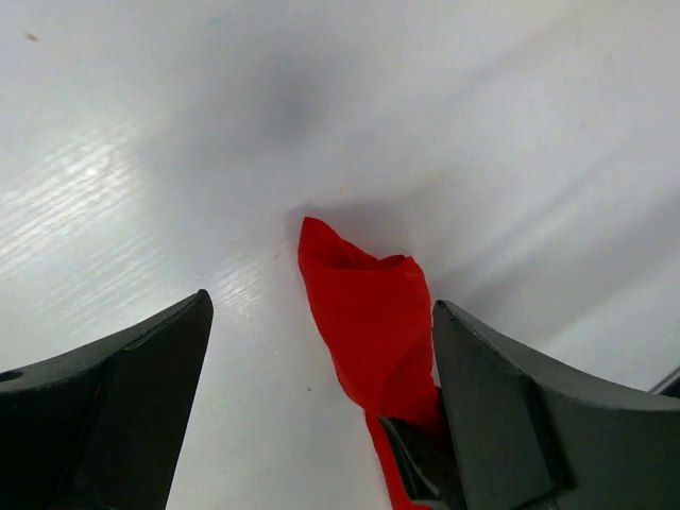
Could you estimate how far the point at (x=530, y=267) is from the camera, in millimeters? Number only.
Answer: 353
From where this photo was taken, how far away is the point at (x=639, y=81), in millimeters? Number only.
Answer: 332
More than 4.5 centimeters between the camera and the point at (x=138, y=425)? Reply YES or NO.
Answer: YES
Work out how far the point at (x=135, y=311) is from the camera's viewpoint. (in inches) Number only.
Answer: 10.1
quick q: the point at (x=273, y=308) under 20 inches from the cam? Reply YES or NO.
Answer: YES
